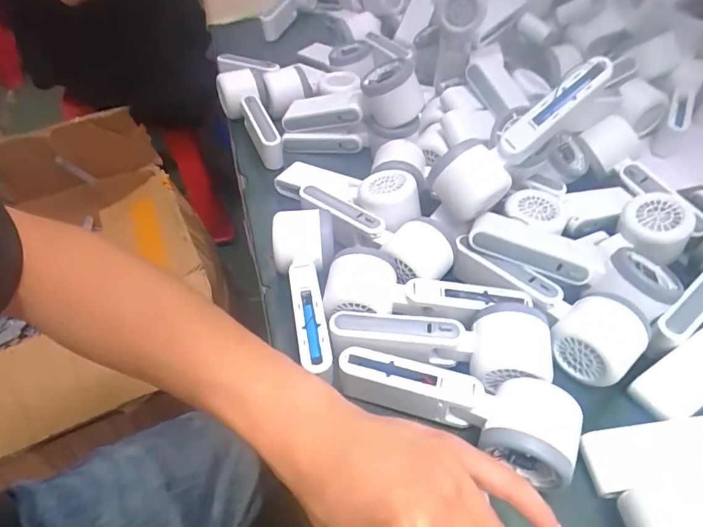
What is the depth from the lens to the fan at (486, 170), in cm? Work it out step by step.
Edge pixels: (600, 55), (446, 209)
Actual span across the line of sight ≈ 18.7 cm
Span in pixels = √((600 − 446)² + (209 − 55)²) = 218 px
Focal length ≈ 450 px
Distance = focal length × actual span / span in pixels = 450 × 18.7 / 218 = 38.6 cm
